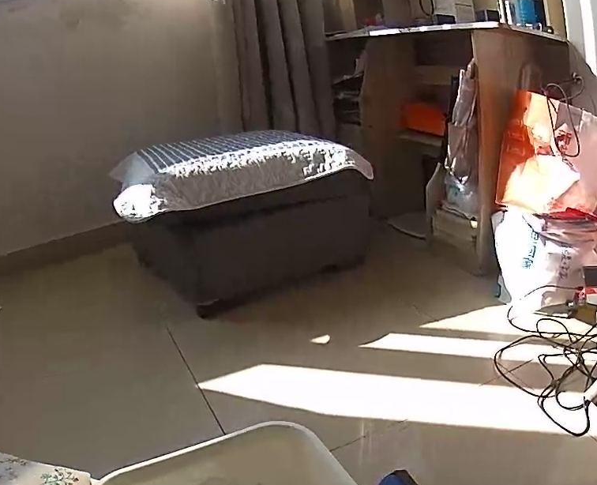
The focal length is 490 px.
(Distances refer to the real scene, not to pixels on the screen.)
What's the as-the-crow-flies distance from the spot at (x=486, y=339) to the spot at (x=568, y=106)?
Answer: Approx. 23.9 in
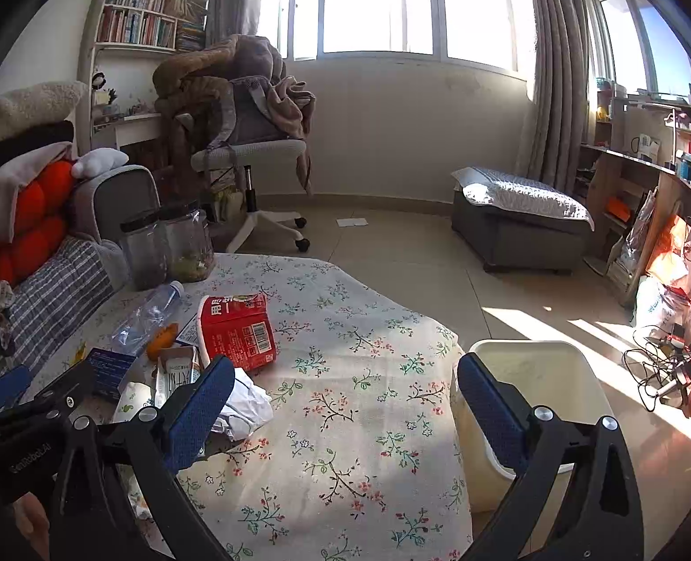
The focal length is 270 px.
What's the as-the-crow-flies distance from the spot at (x=398, y=417) to the spot at (x=274, y=402)?
Answer: Approx. 5.4 in
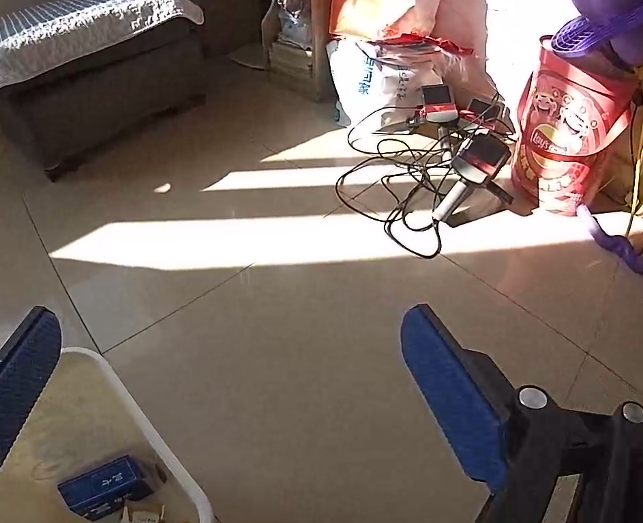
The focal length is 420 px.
What's the as-the-crow-flies distance from the spot at (x=279, y=163) to the spot at (x=170, y=177)?
Answer: Approx. 10.3 in
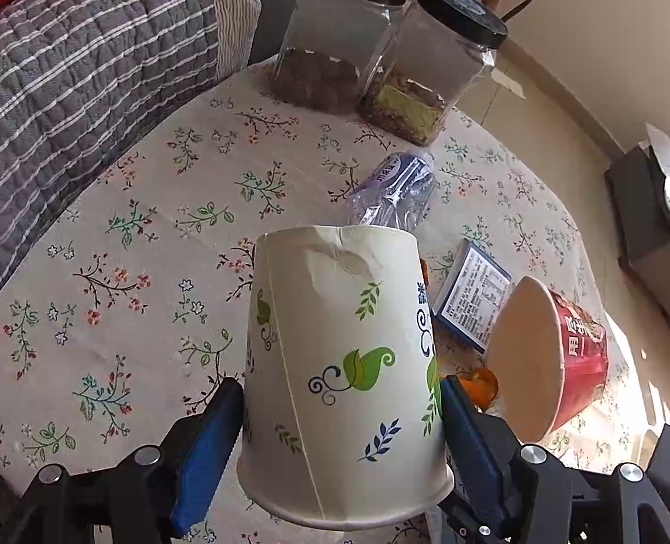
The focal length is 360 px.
What's the as-the-crow-flies distance from the spot at (x=540, y=14) to the spot at (x=536, y=75)?
Answer: Approx. 12.2 in
